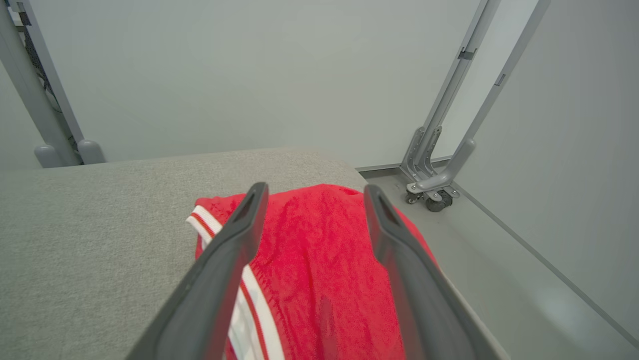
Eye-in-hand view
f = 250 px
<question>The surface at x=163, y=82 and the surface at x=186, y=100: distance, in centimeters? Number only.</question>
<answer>5.5</answer>
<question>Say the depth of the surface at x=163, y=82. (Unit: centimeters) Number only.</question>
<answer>51.2</answer>
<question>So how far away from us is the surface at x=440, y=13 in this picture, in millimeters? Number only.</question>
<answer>621</answer>
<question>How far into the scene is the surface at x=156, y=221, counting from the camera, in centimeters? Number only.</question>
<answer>24.7</answer>
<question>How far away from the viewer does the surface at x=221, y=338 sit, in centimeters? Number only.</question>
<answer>6.5</answer>
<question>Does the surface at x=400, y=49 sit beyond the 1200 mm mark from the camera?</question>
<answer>No.</answer>
